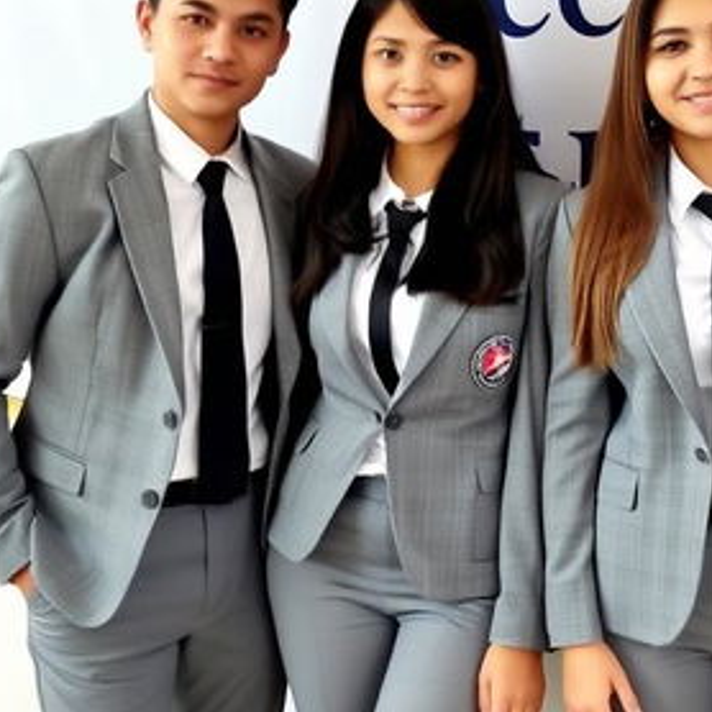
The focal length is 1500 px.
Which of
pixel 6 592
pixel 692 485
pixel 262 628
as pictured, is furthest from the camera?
pixel 6 592

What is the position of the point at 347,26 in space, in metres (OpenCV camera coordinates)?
(-0.01, -0.47, 2.13)

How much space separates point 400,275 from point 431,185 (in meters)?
0.14

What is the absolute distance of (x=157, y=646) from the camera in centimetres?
219

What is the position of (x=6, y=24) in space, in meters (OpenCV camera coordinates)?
(-0.59, -0.56, 2.61)

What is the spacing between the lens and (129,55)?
8.35 ft

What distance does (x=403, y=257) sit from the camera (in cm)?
208

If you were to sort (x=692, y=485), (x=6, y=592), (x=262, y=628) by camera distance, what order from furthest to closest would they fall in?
(x=6, y=592) → (x=262, y=628) → (x=692, y=485)

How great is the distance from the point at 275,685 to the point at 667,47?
3.69 ft

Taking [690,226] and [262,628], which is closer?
[690,226]

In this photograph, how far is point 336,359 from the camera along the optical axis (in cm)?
210

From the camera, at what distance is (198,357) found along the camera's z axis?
213cm

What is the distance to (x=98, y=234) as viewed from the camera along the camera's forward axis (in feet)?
6.90

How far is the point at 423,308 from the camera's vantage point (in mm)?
2036

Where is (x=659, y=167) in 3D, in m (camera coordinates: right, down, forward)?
(0.40, -0.25, 1.95)

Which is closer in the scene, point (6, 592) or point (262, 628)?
point (262, 628)

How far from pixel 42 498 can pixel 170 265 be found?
15.2 inches

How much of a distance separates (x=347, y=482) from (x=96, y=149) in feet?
1.89

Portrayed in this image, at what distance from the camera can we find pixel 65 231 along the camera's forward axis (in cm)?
209

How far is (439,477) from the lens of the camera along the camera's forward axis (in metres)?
2.06

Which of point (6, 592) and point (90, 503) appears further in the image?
point (6, 592)

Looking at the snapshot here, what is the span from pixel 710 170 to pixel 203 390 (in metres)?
0.76

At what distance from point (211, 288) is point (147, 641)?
509 mm
